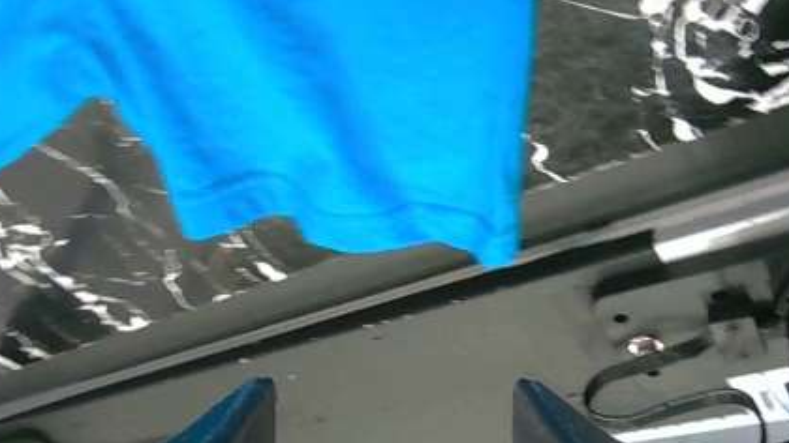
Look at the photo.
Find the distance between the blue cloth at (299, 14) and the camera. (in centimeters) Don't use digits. twenty-four centimetres
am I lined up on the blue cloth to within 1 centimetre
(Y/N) N
